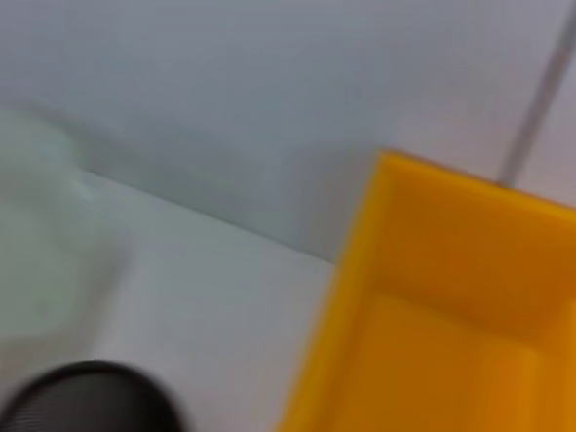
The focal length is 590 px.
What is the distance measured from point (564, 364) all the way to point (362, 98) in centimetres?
20.1

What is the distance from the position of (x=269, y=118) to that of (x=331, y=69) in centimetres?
5.4

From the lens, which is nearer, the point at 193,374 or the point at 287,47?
the point at 287,47

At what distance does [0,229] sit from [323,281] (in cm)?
23.4

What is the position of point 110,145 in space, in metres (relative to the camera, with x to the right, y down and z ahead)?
(-0.130, -0.051, 0.434)

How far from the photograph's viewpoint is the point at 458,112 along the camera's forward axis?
30.6 centimetres

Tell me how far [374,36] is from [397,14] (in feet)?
0.054

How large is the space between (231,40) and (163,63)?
0.174 feet

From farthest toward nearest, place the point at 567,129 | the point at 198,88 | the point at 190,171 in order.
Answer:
the point at 190,171 → the point at 198,88 → the point at 567,129

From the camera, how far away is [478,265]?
14.55 inches

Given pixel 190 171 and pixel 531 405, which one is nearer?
pixel 531 405

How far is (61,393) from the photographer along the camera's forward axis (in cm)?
26.1

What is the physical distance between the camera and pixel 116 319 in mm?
390

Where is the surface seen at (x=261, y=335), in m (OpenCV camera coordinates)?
(-0.017, 0.079, 0.389)

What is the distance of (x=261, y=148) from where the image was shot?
0.373 metres

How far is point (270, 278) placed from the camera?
41.8cm

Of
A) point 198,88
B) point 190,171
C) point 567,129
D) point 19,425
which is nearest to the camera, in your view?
point 19,425

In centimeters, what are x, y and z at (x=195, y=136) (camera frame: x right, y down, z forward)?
(-6.0, -5.2, 38.4)

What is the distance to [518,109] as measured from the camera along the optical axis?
0.961 ft

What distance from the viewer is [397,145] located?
0.338 meters

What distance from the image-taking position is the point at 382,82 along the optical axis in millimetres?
310

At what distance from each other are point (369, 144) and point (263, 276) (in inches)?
5.14

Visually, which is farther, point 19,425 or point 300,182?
point 300,182
